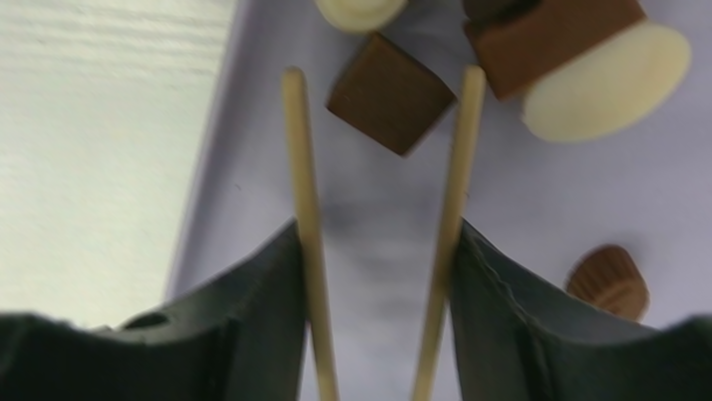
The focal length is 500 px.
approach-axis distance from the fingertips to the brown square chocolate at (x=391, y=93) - 0.7 cm
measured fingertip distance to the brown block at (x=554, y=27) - 7.3 cm
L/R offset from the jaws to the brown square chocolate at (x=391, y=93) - 0.3 cm to the right
